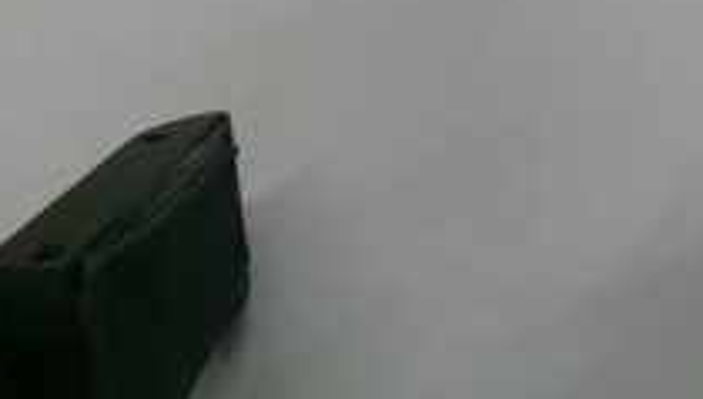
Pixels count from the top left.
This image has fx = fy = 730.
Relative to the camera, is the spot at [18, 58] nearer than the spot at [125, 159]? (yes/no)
no

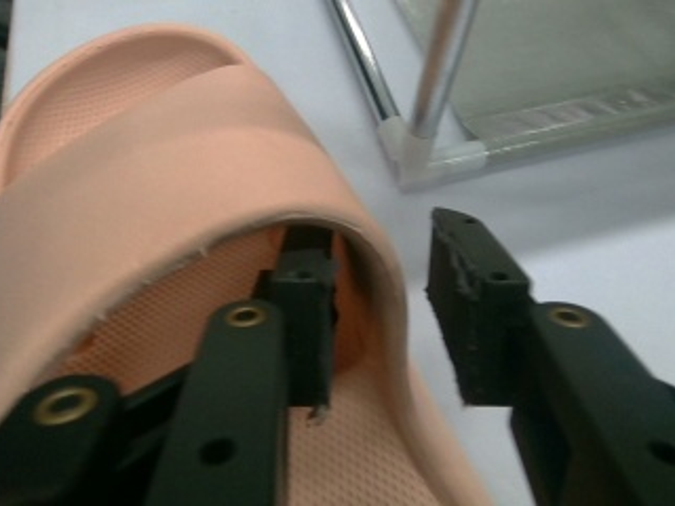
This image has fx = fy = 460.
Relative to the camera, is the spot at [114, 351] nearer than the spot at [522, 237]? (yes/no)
yes

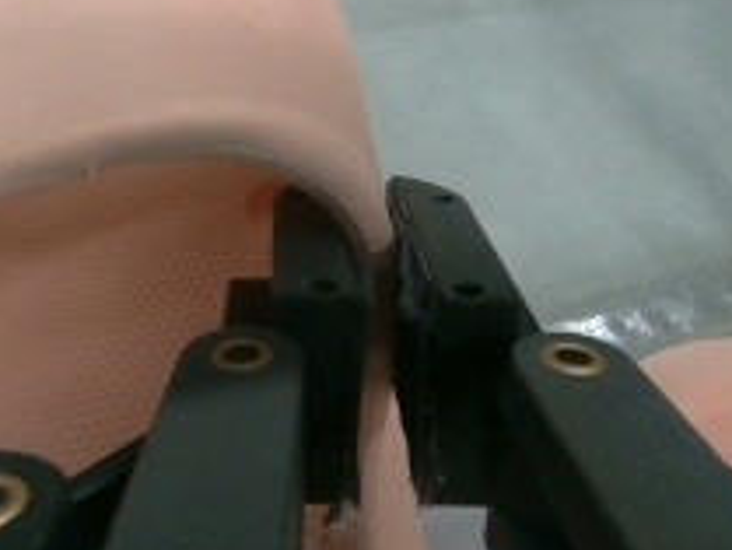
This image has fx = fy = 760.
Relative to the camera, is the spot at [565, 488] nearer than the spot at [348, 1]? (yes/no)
yes

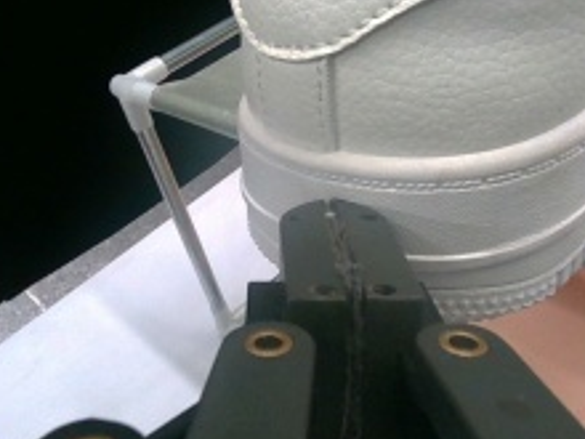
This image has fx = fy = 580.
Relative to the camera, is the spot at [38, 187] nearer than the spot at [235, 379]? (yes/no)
no

